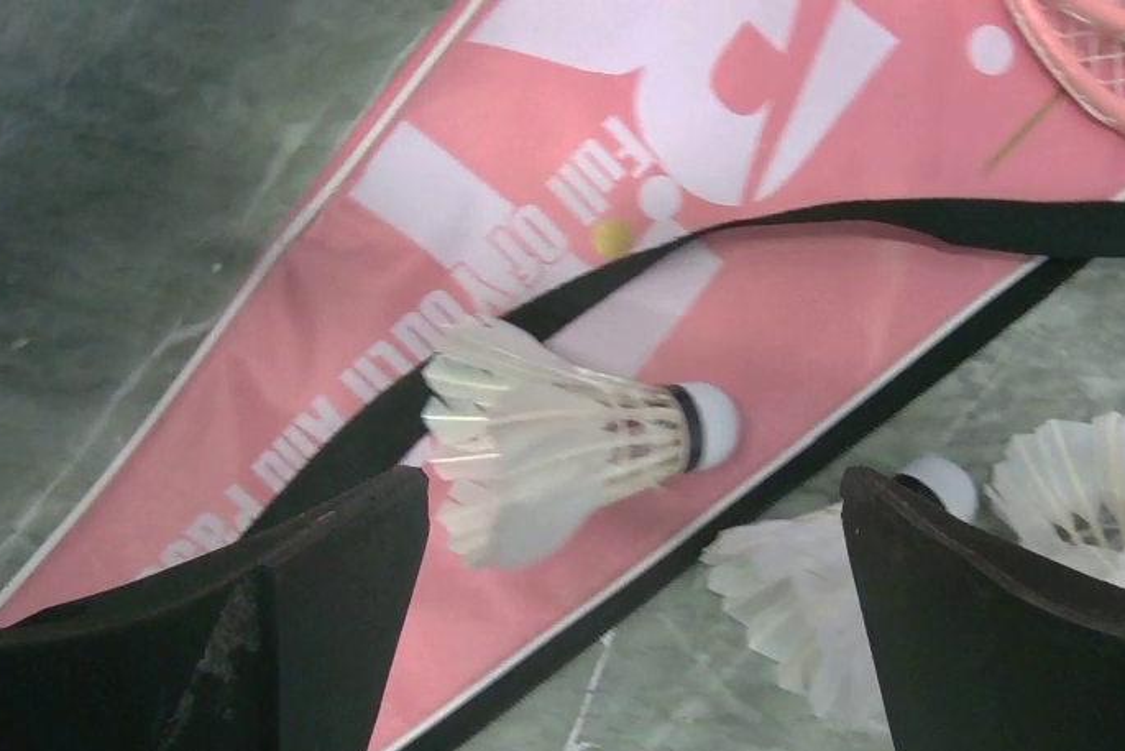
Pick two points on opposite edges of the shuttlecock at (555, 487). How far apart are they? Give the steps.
Real span: about 5.1 cm
Endpoints: (533, 562), (591, 372)
Span in the image = sqrt((591 - 533)^2 + (562 - 372)^2) = 199 px
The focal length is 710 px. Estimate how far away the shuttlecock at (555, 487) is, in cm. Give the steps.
Depth = focal length * real span / span in the image = 710 * 5.1 / 199 = 18.2 cm
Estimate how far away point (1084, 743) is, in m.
0.06
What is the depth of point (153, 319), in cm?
21.9
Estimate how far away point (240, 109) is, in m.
0.22
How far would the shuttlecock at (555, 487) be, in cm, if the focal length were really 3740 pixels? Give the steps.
Depth = focal length * real span / span in the image = 3740 * 5.1 / 199 = 95.8 cm
